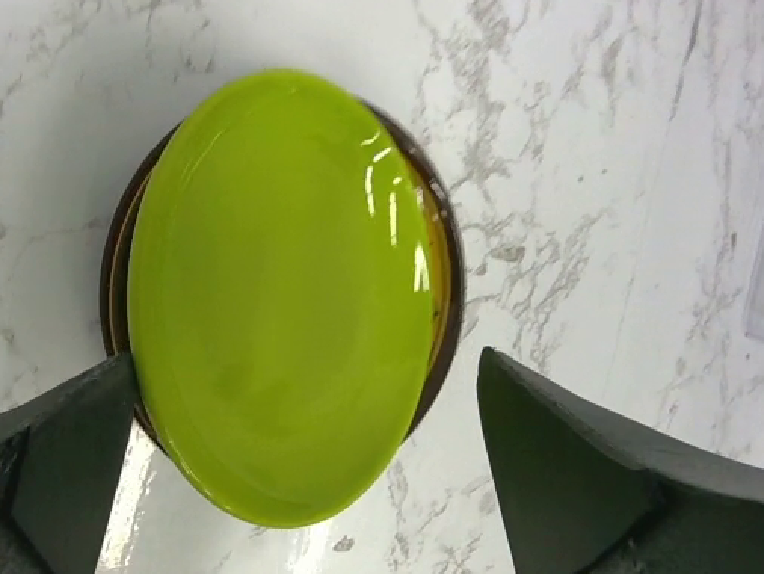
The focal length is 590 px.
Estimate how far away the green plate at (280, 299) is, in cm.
19.3
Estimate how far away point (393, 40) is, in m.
0.263
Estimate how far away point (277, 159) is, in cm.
19.3
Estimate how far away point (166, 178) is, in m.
0.170
